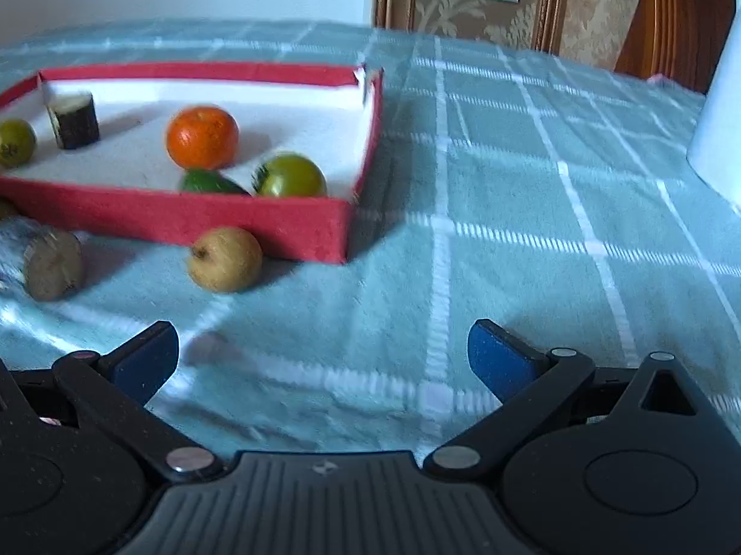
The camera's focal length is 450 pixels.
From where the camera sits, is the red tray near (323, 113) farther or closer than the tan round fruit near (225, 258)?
farther
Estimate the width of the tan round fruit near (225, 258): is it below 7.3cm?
yes
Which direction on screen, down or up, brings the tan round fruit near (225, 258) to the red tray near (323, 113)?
up
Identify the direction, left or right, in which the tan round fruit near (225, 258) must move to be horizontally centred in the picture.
right
